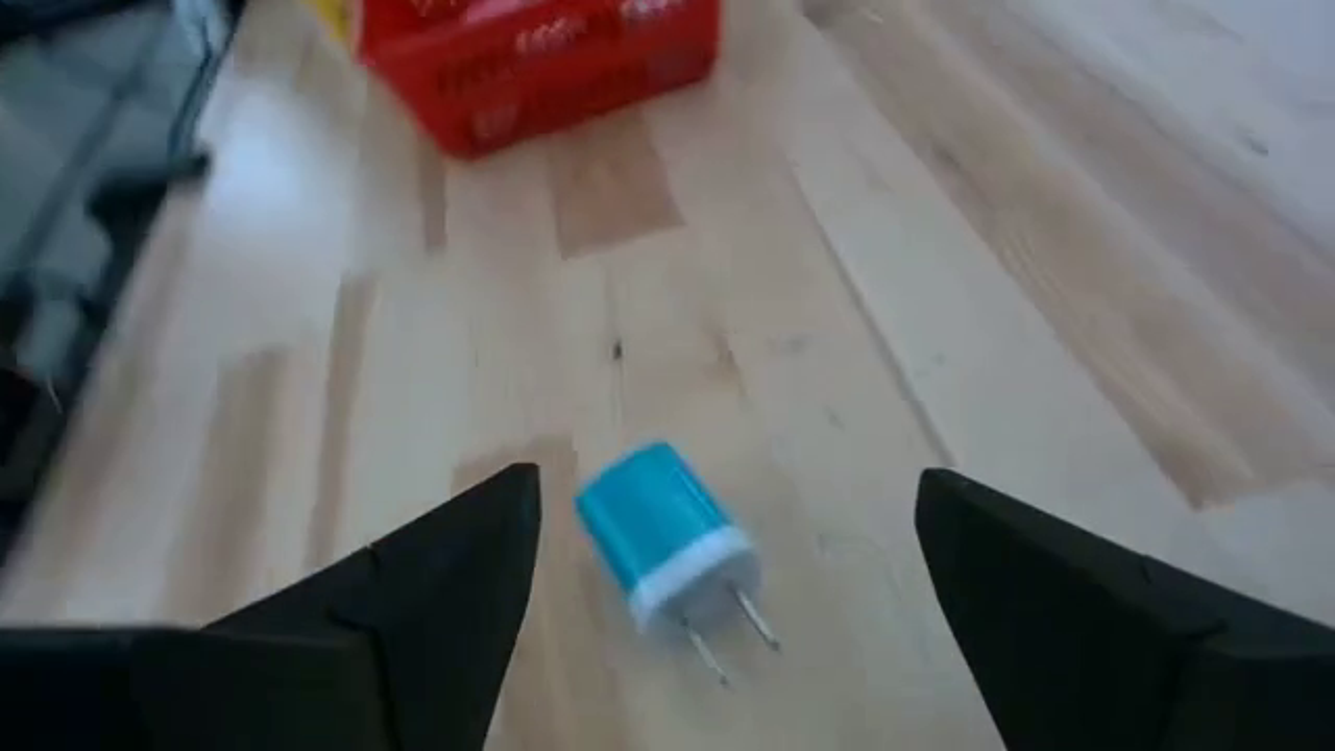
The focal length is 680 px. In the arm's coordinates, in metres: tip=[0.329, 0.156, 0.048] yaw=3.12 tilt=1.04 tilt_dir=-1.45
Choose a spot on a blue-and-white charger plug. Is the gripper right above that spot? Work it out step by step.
Blue-and-white charger plug: pixel (658, 530)
Where the gripper would land: (778, 621)
Error right in the picture ≈ -0.021 m
Error up in the picture ≈ 0.011 m
Picture right, in the arm's axes = (cos(yaw), sin(yaw)) = (cos(3.12), sin(3.12)) = (-1.000, 0.022)
Picture up, in the arm's axes = (-sin(yaw), cos(yaw)) = (-0.022, -1.000)
Move = error right * picture right + error up * picture up = -0.021 * (-1.000, 0.022) + 0.011 * (-0.022, -1.000) = (0.021, -0.011) m
Goal = tip + move = (0.329, 0.156) + (0.021, -0.011) = (0.350, 0.145) m
Length of the move = sqrt(0.021^2 + (-0.011)^2) = 0.024 m
Lined up (within 0.02 m)? 0.024 >= 0.02, so no
